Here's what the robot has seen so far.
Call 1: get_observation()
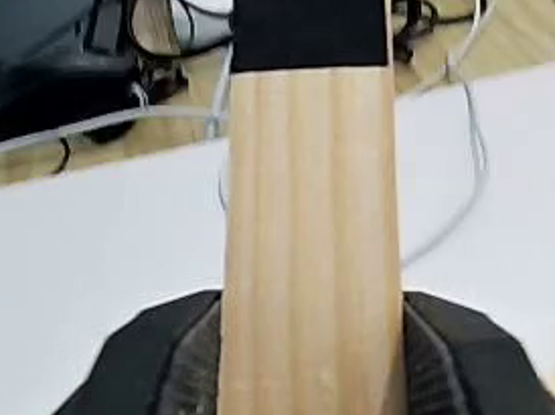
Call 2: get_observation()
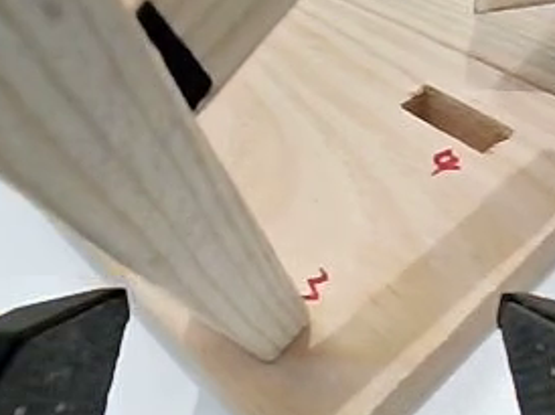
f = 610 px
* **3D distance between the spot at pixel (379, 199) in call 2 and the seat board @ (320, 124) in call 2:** 1.6 in
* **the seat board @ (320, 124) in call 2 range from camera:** 8.4 in
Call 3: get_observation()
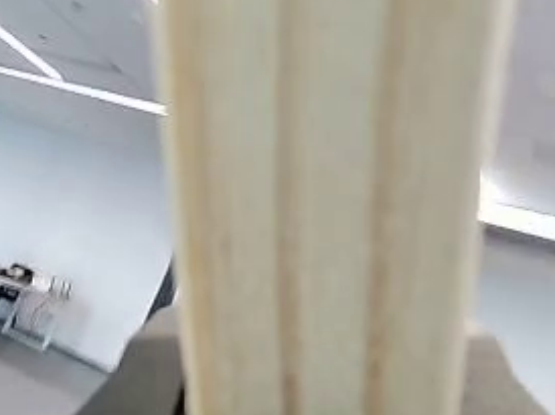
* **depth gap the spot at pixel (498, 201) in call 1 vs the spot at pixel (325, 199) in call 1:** 8.3 in
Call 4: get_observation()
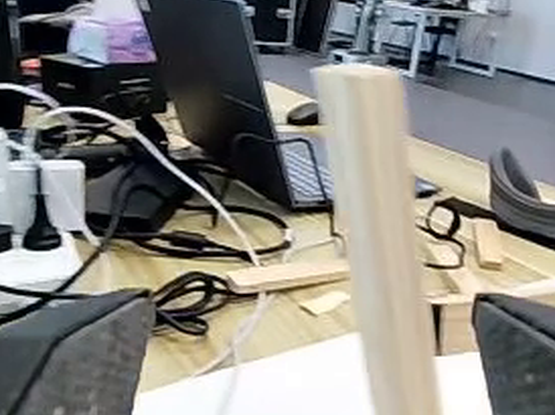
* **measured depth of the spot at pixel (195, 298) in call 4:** 20.5 in
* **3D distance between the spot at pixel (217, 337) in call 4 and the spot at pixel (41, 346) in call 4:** 16.4 in
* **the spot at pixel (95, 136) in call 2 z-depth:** 2.9 in
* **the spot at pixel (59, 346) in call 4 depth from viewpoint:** 2.8 in
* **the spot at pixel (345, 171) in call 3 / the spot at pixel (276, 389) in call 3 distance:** 0.8 in
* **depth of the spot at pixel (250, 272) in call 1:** 3.9 in
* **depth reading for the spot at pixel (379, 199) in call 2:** 7.4 in
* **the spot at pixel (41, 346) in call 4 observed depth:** 2.8 in
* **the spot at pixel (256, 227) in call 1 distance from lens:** 4.0 in
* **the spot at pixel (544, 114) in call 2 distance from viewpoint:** 7.6 in
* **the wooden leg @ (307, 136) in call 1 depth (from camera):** 4.3 in
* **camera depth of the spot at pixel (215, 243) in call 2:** 4.1 in
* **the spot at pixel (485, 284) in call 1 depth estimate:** 10.6 in
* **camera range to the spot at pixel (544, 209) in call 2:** 6.7 in
